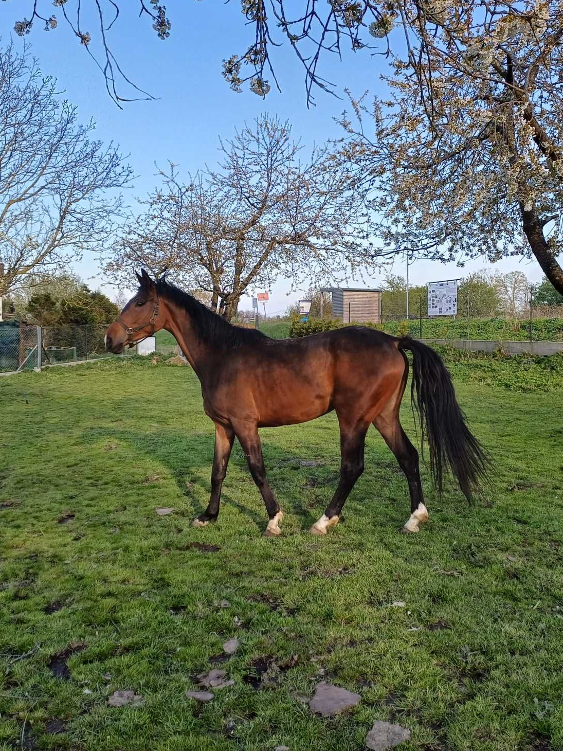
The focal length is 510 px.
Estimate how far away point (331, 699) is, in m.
2.113
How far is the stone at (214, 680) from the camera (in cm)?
227.7
